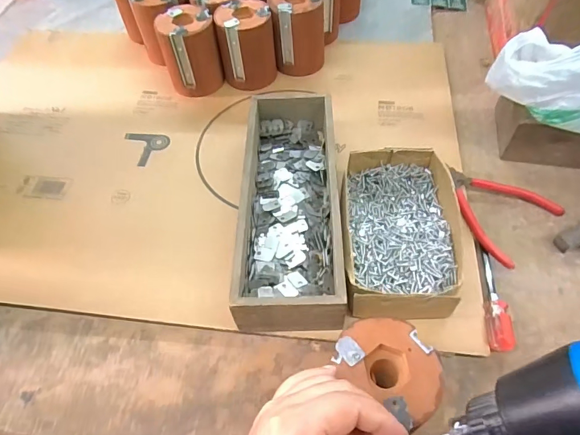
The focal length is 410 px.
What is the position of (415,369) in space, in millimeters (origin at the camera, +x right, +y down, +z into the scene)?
(89, 107, 289)

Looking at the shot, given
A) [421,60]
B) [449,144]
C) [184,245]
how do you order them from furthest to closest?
[421,60] > [449,144] > [184,245]

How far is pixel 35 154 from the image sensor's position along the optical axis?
1.813 ft

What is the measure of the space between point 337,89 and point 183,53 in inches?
8.75

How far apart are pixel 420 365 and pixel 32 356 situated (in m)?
0.369

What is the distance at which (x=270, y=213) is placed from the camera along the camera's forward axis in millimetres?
447

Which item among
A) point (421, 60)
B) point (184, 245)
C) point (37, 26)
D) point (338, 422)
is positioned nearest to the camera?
point (338, 422)

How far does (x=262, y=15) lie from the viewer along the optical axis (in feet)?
1.835

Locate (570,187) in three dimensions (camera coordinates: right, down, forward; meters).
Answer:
(0.342, -0.037, 0.500)

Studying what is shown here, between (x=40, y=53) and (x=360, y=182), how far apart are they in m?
0.587

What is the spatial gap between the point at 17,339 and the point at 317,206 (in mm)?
338

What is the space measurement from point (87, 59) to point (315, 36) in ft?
1.226

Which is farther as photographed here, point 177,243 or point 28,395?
point 177,243

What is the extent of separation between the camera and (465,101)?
23.56 inches

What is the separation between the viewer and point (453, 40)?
27.04 inches

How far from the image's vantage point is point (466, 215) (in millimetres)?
455

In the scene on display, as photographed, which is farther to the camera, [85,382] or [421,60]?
[421,60]

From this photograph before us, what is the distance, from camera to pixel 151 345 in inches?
16.07

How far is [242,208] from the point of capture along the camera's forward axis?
410 millimetres

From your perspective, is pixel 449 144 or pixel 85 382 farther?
pixel 449 144

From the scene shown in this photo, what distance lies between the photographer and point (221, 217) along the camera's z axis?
1.593ft

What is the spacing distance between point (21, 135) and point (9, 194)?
10.7 cm

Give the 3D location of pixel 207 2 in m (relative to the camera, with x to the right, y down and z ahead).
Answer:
(-0.116, -0.304, 0.580)
